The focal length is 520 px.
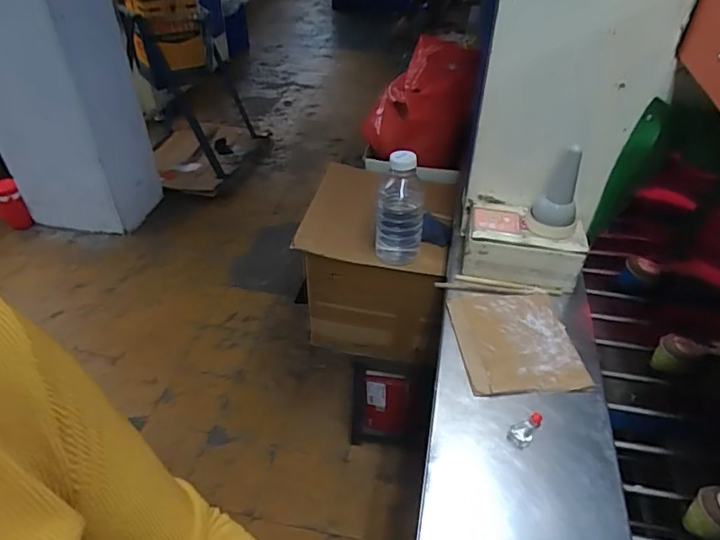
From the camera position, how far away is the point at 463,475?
62.5 centimetres

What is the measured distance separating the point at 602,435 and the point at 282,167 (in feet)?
7.663

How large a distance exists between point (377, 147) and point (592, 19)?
2.526 feet

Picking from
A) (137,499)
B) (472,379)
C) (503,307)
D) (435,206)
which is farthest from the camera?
(435,206)

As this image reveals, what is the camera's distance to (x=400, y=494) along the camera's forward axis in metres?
1.468

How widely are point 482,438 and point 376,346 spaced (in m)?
0.590

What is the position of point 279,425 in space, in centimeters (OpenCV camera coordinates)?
(-24.6, 47.8, 159.5)

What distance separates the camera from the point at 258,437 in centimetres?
159.1

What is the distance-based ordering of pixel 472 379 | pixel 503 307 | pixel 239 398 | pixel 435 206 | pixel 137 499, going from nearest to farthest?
1. pixel 137 499
2. pixel 472 379
3. pixel 503 307
4. pixel 435 206
5. pixel 239 398

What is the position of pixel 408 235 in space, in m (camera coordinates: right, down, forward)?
(0.100, -0.070, 1.046)

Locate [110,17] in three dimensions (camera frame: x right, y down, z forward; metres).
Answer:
(-1.055, -1.071, 2.247)

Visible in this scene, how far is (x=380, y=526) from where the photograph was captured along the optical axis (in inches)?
56.95

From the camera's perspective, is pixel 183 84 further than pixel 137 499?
Yes

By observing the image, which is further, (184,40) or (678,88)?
(184,40)

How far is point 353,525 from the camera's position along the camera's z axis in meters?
1.469

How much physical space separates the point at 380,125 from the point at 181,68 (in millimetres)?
1494

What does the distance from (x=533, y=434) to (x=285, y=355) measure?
1255 mm

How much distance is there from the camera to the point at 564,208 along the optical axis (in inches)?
33.39

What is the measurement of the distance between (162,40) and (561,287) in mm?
2219

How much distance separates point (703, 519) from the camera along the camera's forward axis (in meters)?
0.596

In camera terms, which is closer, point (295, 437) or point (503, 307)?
point (503, 307)

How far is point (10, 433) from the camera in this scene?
0.182 m

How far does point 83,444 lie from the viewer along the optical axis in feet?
0.724
